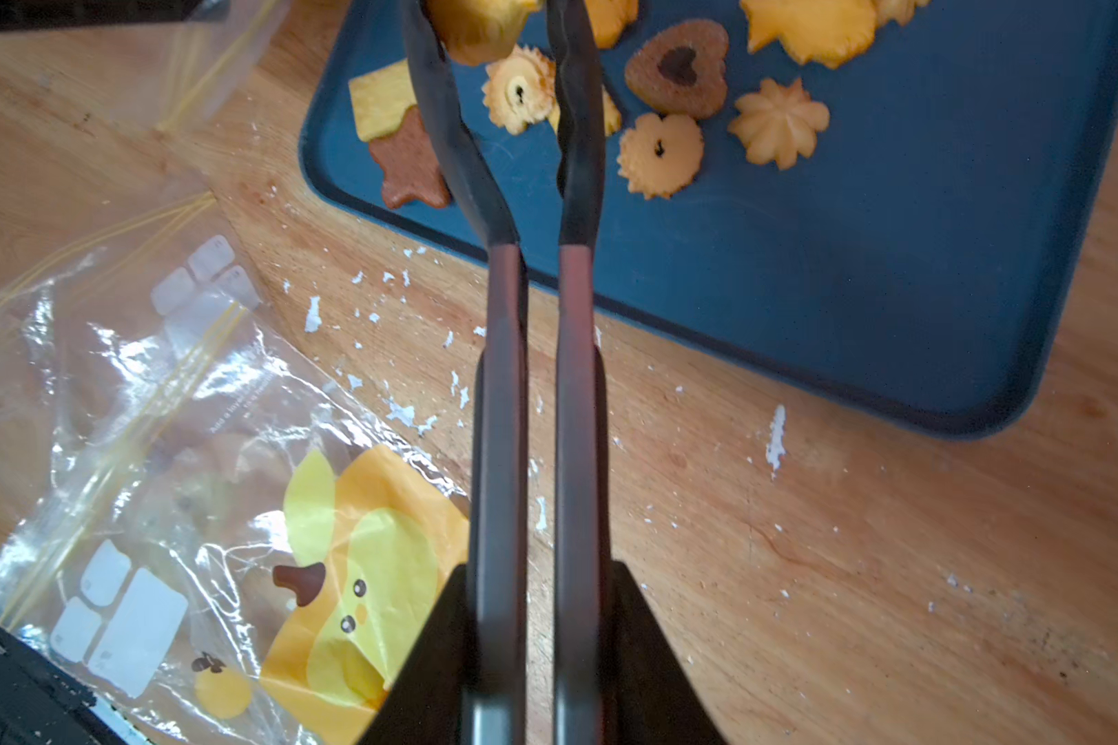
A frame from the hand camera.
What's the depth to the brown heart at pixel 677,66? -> 239 millimeters
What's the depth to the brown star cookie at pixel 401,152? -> 246 millimeters
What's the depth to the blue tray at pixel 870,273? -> 224 millimeters
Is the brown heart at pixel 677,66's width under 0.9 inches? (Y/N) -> N
